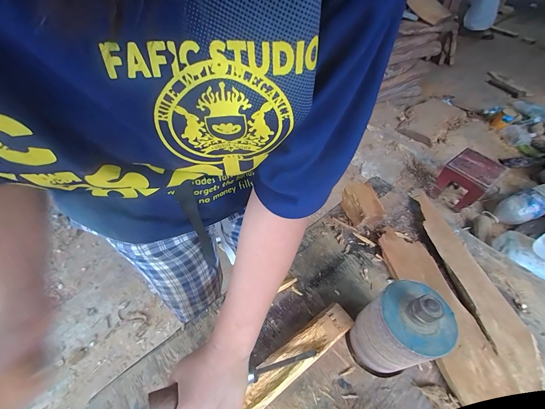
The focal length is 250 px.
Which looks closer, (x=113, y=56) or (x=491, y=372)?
(x=113, y=56)

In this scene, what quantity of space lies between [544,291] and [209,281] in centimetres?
73.9

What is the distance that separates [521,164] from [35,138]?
2511 millimetres

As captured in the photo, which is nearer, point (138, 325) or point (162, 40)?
point (162, 40)

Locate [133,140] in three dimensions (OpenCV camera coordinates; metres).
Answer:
(-0.090, -0.041, 0.162)

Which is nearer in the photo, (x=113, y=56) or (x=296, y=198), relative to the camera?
(x=113, y=56)

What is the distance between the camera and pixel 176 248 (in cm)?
45.2

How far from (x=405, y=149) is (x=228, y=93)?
79.59 inches

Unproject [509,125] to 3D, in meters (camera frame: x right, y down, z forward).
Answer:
(1.954, -0.655, 2.074)

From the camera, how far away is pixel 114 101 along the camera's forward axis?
0.451 ft

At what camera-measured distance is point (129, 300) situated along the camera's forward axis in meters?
1.141

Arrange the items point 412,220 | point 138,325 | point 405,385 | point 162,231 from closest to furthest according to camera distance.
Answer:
point 162,231, point 405,385, point 412,220, point 138,325

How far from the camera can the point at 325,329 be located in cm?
43.7

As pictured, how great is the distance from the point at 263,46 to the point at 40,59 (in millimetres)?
105

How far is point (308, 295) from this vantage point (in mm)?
507

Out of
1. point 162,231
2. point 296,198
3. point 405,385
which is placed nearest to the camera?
point 296,198

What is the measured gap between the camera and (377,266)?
0.557 meters

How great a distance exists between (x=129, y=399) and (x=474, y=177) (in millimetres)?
1694

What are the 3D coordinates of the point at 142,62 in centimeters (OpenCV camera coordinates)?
(-6.6, -7.2, 12.7)

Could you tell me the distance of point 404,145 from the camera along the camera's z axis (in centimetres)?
187.0

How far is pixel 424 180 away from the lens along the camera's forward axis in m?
1.734

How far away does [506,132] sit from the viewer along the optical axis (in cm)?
202.8

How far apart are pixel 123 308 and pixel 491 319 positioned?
127.9 centimetres
